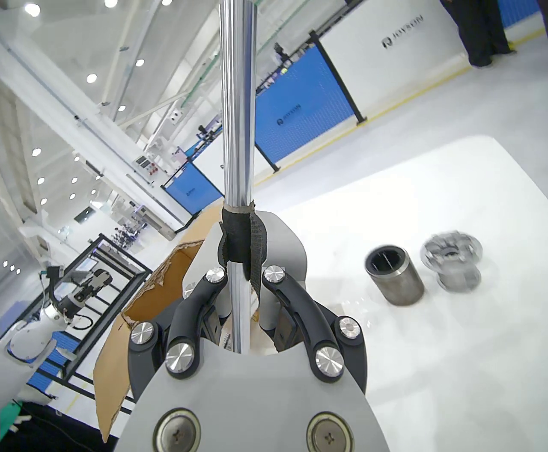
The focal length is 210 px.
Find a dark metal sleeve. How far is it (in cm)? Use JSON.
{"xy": [394, 275], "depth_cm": 22.9}
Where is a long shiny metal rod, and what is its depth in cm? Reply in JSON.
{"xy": [238, 106], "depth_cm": 9.0}
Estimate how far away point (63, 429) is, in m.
0.553
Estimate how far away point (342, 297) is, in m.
0.332
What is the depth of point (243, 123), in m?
0.093
